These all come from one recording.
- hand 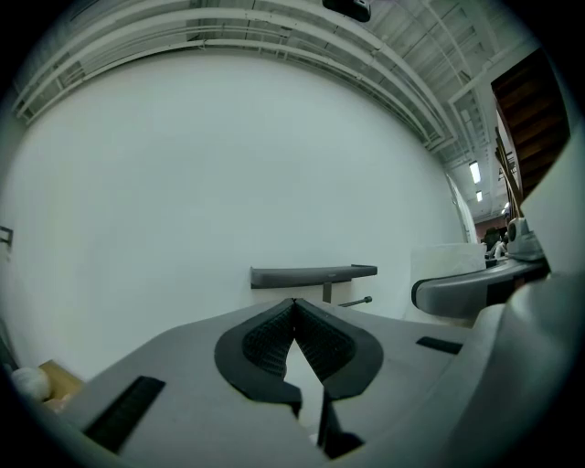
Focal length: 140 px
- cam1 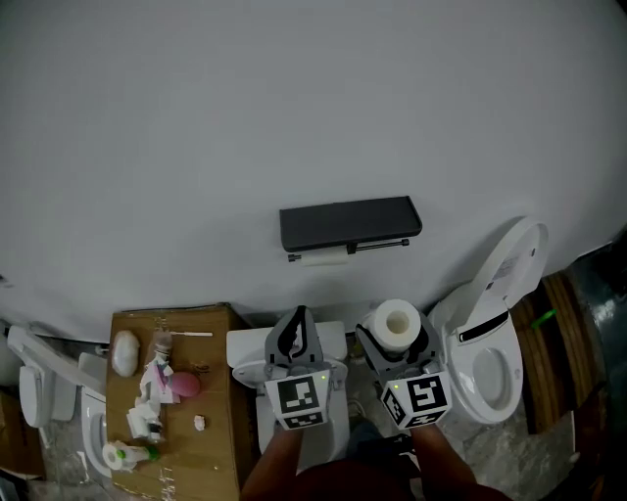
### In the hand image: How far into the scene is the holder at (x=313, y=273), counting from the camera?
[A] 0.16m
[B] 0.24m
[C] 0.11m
B

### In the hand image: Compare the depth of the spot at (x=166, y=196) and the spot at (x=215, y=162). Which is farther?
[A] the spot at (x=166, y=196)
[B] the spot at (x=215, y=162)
B

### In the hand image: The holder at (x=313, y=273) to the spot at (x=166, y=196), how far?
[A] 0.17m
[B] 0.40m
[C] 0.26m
B

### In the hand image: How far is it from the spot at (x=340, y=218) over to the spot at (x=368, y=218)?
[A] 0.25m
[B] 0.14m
B

